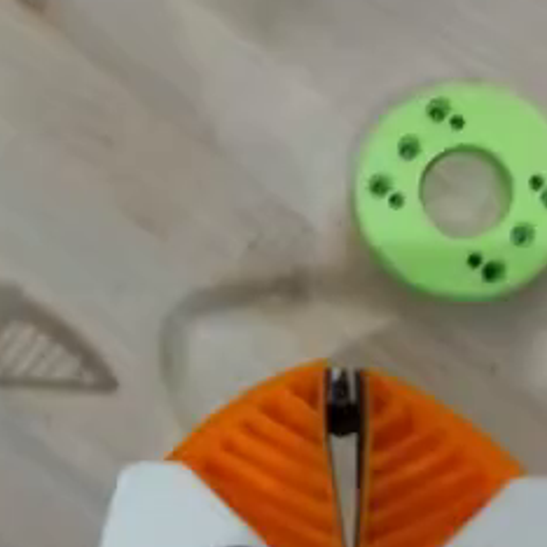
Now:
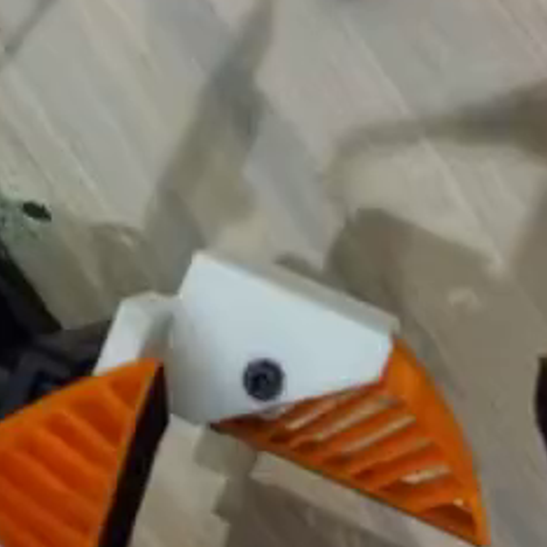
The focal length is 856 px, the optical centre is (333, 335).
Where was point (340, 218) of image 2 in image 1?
out of view
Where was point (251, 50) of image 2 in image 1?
out of view
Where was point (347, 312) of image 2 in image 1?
out of view
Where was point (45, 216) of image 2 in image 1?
out of view
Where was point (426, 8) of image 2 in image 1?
out of view
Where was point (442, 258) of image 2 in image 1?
out of view
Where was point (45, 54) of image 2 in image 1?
out of view
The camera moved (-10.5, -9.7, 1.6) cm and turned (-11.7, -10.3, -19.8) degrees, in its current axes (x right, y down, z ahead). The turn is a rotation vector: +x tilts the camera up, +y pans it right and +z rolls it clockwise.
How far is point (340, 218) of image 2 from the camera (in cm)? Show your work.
In image 1: out of view, so can't triangulate
Estimated depth ≈ 36.7 cm
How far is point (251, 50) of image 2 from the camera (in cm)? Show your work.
In image 1: out of view, so can't triangulate
Estimated depth ≈ 36.0 cm
